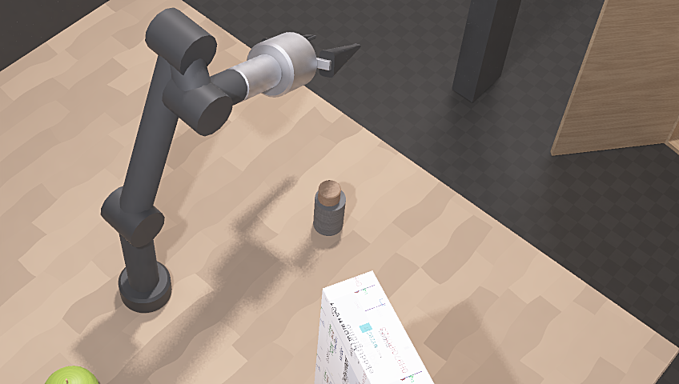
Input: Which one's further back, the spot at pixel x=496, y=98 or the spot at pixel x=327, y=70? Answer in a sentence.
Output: Between the spot at pixel x=496, y=98 and the spot at pixel x=327, y=70, the greater distance from the camera belongs to the spot at pixel x=496, y=98.
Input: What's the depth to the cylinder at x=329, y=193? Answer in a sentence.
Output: The depth of the cylinder at x=329, y=193 is 1.48 m.
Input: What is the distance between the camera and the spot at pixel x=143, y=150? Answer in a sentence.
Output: The camera sees the spot at pixel x=143, y=150 at a depth of 1.23 m.
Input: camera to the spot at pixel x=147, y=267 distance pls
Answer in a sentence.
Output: The photo places the spot at pixel x=147, y=267 at a depth of 1.38 m.
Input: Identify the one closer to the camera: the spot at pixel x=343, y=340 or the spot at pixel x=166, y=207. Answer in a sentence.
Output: Depth-wise, of the spot at pixel x=343, y=340 and the spot at pixel x=166, y=207, the nearer is the spot at pixel x=343, y=340.
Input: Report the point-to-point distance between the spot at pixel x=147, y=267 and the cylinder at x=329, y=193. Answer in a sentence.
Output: As the crow flies, the spot at pixel x=147, y=267 to the cylinder at x=329, y=193 is 0.28 m.
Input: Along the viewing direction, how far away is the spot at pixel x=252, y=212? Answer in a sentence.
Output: The camera's distance to the spot at pixel x=252, y=212 comes out to 1.56 m.
